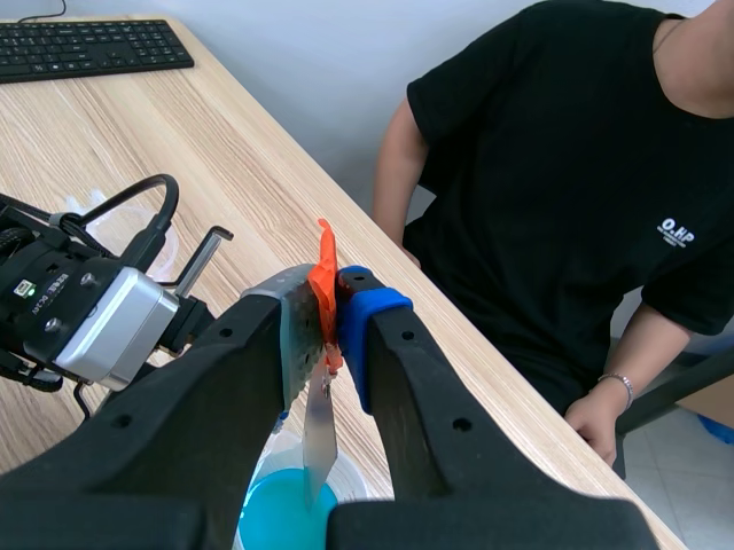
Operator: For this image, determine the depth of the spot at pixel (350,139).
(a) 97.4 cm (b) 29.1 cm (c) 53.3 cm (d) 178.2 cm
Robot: (a) 97.4 cm
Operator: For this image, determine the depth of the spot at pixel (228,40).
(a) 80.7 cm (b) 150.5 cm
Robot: (a) 80.7 cm
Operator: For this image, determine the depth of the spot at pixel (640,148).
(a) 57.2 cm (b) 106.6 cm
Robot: (a) 57.2 cm
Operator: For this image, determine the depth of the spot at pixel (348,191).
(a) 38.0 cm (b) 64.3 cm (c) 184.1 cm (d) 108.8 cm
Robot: (d) 108.8 cm
